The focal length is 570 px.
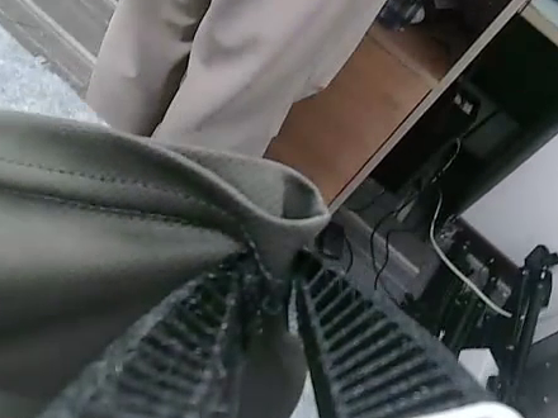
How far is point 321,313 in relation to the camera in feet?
0.351

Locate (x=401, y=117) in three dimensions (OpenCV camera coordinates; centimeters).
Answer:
(16.6, -12.4, 76.5)

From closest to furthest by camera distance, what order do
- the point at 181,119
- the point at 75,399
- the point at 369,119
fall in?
1. the point at 75,399
2. the point at 181,119
3. the point at 369,119

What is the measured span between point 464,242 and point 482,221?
0.065 m

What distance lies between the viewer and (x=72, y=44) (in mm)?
1261

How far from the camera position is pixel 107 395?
0.087m

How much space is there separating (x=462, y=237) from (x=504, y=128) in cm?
34.3

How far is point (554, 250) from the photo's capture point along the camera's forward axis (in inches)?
49.71

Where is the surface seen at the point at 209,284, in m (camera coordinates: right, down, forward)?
(-0.013, 0.014, 0.113)

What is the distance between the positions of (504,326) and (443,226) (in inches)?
10.54

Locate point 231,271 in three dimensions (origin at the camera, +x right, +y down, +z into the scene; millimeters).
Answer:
(-9, 12, 117)

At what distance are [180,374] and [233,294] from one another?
0.022 m

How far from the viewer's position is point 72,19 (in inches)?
51.28

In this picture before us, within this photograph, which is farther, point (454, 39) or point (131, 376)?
point (454, 39)

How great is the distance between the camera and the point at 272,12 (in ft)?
1.726

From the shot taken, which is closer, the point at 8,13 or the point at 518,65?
the point at 518,65

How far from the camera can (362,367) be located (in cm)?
9.3

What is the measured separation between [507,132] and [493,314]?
388mm

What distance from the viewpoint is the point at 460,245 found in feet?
4.392

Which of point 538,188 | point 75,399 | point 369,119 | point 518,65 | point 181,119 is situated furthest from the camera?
point 538,188

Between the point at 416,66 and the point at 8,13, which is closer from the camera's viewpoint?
the point at 416,66

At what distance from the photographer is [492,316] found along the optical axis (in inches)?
47.52

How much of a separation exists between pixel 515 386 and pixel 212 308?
43.93 inches
